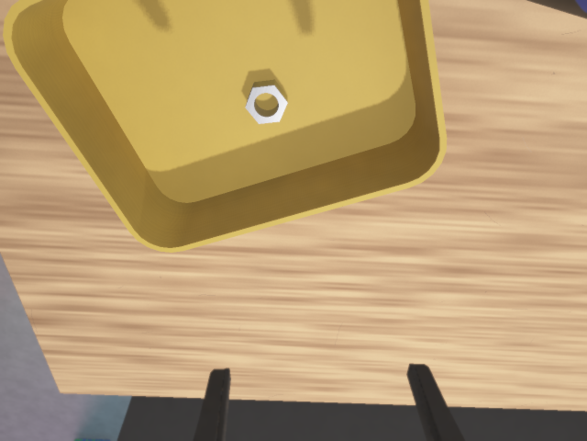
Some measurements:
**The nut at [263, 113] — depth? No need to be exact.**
7 inches

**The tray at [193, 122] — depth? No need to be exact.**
8 inches

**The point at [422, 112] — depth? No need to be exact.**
7 inches

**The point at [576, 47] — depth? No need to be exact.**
7 inches

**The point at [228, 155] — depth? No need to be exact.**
8 inches

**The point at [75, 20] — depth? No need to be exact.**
7 inches

